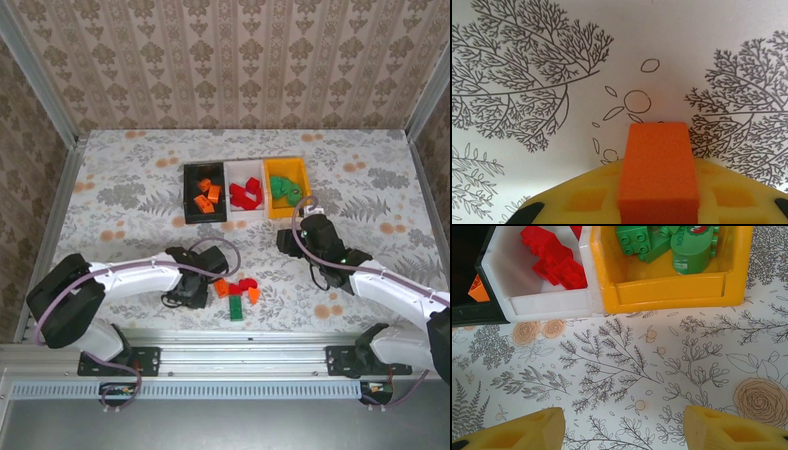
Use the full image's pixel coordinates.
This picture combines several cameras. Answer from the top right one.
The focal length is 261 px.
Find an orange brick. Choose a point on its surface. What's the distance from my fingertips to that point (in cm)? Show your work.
Where the fingertips would meet: pixel (659, 171), depth ≈ 9.4 cm
Orange brick: pixel (658, 173), depth ≈ 6.8 cm
Ahead = object depth - fingertip depth = 6.8 - 9.4 = -2.6 cm
Right of the fingertips ≈ -0.1 cm
Down from the fingertips ≈ -0.9 cm
Total distance = √(ahead² + right² + down²) = √((-2.6)² + (-0.1)² + (-0.9)²) = 2.8 cm
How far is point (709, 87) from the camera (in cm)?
8.2
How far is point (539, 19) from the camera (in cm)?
8.1
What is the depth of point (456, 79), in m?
0.093
